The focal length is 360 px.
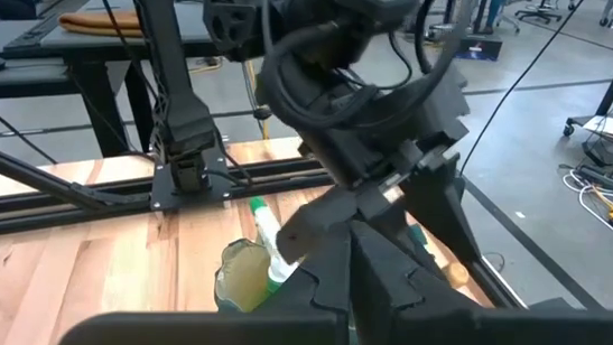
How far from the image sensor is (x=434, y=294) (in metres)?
0.063

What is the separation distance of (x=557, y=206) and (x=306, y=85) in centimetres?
222.8

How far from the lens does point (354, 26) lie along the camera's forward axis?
0.214 metres

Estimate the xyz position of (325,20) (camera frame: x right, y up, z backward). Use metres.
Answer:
(0.012, 0.091, -0.217)

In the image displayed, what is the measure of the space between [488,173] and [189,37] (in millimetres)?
2003

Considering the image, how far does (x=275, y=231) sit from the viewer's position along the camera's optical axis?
327 millimetres

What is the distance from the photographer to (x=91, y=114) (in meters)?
0.988

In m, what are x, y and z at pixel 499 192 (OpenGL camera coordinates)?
(1.122, -0.114, -2.076)

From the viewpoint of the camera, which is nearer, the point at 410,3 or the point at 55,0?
the point at 410,3

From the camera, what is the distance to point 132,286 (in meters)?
0.473

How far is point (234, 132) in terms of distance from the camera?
2538 millimetres

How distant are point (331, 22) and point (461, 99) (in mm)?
94

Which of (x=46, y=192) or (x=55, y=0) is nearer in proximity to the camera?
(x=46, y=192)

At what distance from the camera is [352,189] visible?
22.5 cm

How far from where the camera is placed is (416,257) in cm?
22.9

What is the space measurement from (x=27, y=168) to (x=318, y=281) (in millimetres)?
589

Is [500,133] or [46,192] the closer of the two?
[46,192]
